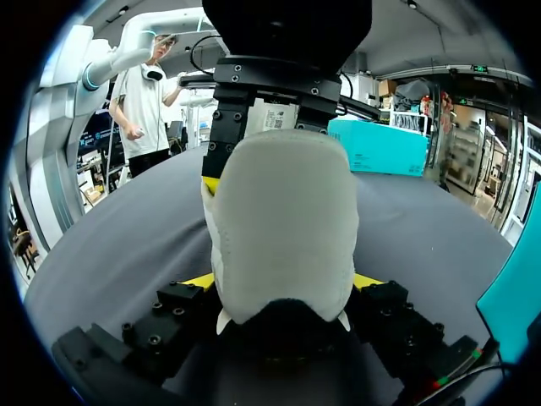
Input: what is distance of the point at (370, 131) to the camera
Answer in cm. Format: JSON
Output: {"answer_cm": 39.3}
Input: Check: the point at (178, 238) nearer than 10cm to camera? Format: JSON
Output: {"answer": false}
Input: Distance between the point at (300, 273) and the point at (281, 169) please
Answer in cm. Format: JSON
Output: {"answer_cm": 4.0}
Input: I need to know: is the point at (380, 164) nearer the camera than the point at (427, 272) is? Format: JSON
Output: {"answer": false}
